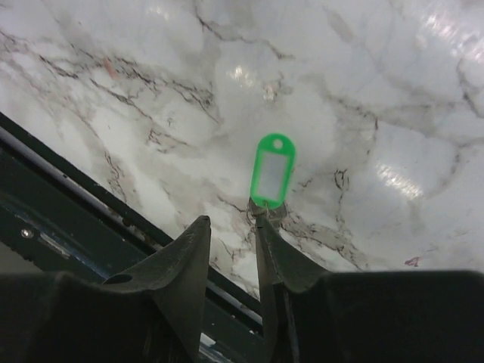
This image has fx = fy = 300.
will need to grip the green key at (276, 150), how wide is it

about 2.2 cm

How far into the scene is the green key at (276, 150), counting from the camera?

about 17.3 cm

